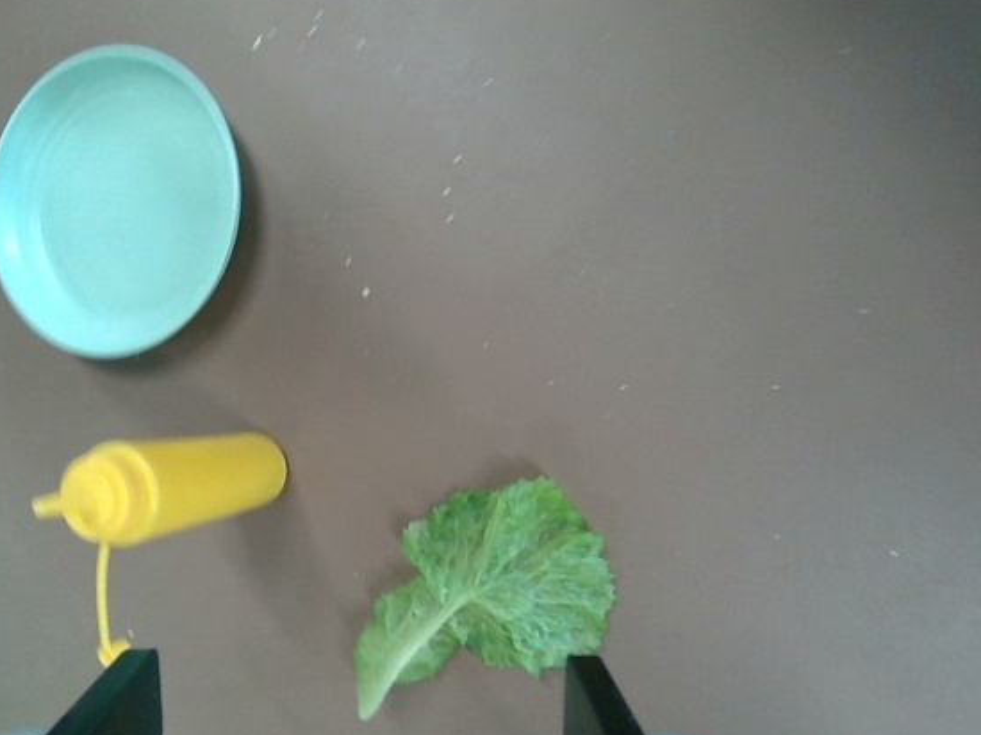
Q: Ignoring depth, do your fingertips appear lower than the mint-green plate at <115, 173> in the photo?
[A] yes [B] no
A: [A] yes
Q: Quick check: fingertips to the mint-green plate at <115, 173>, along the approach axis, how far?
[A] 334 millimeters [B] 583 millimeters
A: [A] 334 millimeters
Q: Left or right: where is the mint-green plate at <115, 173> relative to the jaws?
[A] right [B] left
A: [B] left
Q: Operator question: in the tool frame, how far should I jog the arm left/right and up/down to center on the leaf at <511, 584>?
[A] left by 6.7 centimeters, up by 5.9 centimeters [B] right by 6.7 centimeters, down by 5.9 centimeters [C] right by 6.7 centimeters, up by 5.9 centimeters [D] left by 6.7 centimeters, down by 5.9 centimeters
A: [B] right by 6.7 centimeters, down by 5.9 centimeters
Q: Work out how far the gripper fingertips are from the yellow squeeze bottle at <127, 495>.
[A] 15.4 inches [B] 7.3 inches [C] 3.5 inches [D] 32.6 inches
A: [B] 7.3 inches
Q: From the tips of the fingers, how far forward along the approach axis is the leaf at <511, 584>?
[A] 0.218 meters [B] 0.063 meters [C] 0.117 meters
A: [A] 0.218 meters
